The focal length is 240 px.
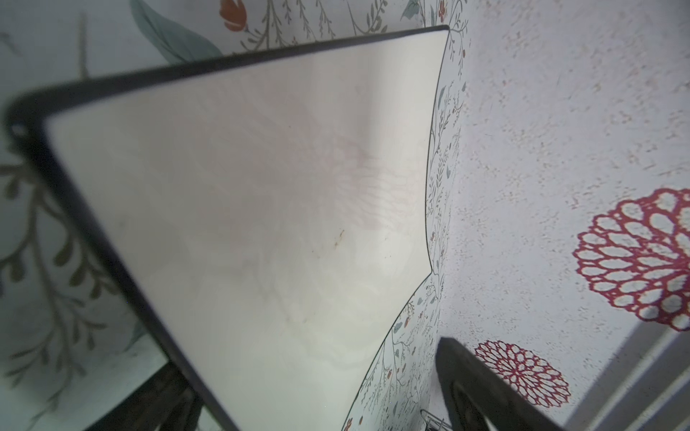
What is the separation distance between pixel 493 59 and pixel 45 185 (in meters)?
0.453

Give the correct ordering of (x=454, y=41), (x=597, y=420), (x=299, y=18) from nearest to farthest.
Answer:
1. (x=299, y=18)
2. (x=454, y=41)
3. (x=597, y=420)

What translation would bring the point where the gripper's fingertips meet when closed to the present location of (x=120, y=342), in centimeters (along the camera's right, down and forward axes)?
(-7.4, -0.6, -0.5)

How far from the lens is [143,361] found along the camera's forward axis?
0.317 ft

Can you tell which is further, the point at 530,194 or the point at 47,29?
the point at 530,194

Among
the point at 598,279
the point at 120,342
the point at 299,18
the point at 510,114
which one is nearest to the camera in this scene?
the point at 120,342

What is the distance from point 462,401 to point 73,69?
151mm

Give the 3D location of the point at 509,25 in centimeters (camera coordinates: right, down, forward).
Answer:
(23.8, -22.6, 31.0)

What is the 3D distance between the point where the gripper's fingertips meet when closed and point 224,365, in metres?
0.046

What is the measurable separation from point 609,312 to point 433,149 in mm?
402

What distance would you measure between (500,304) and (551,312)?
0.260ft

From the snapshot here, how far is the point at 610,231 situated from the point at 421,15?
1.282 ft

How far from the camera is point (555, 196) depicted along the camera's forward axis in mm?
361

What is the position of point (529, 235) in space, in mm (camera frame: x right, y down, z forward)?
(346, 34, 407)

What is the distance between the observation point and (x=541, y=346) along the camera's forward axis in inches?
19.13

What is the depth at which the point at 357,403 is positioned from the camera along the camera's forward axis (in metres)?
0.281

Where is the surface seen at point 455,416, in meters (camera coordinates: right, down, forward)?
(0.045, 0.065, 0.082)

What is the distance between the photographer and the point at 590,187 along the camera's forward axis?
1.084ft

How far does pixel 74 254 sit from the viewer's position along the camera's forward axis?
75 millimetres

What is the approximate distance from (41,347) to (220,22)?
117 mm

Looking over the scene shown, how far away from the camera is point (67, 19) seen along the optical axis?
0.209 ft

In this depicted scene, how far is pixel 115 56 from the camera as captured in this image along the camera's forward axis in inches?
2.83

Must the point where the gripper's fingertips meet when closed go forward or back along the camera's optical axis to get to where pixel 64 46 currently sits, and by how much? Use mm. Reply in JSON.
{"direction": "back", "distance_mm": 30}

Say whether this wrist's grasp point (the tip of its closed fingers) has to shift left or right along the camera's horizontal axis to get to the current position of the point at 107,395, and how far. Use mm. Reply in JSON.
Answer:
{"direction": "left", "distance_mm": 80}

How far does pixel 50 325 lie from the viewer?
0.074m

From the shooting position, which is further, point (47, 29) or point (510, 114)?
point (510, 114)
